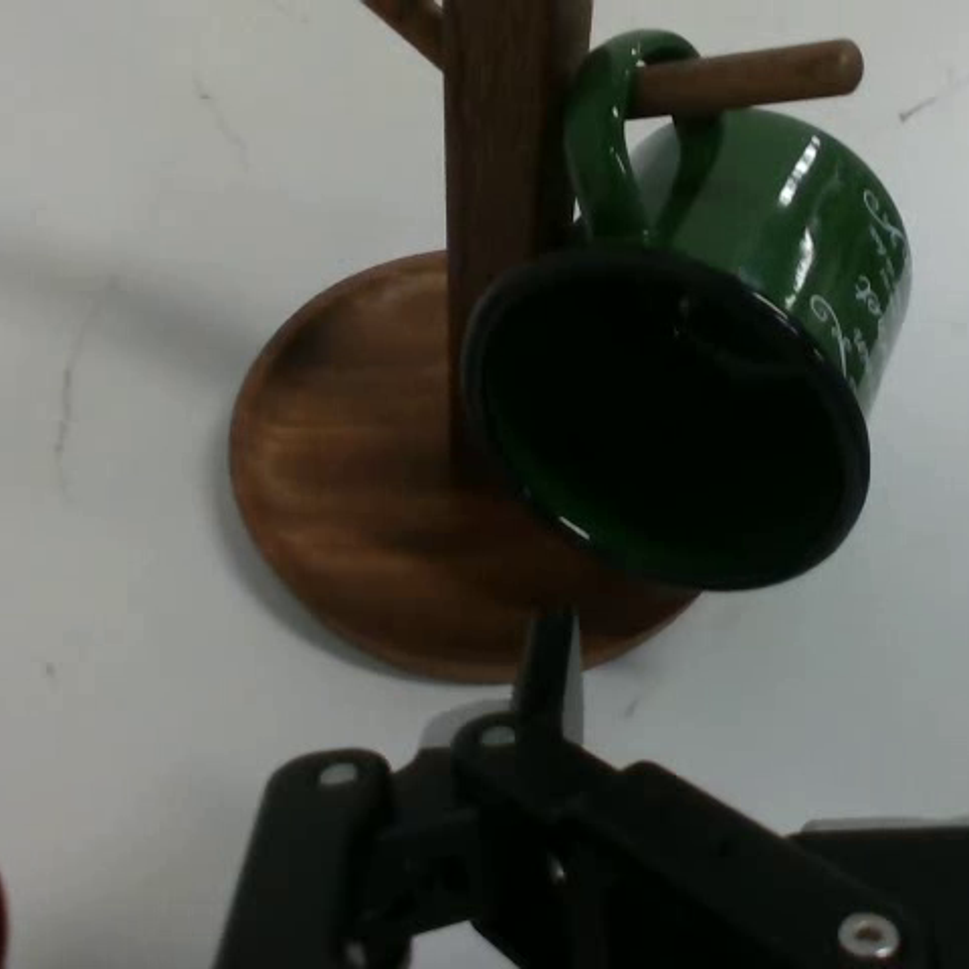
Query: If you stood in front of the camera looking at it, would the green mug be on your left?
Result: Yes
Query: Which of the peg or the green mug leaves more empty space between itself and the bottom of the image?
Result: The peg
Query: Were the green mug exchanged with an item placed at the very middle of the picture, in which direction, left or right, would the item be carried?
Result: Right
